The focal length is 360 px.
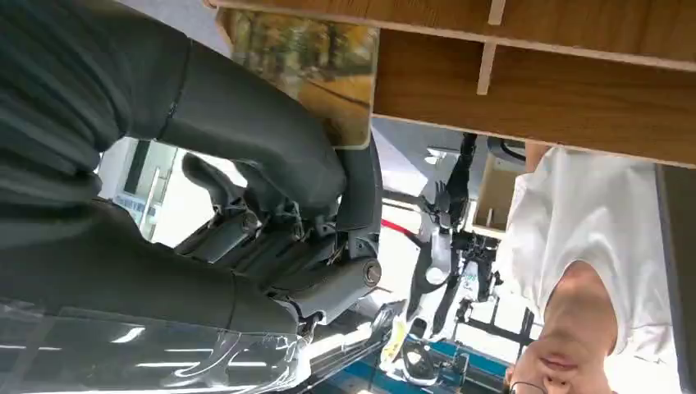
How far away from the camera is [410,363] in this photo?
2.06 meters

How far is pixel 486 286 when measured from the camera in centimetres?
401.6

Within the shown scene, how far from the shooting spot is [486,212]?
2.43m
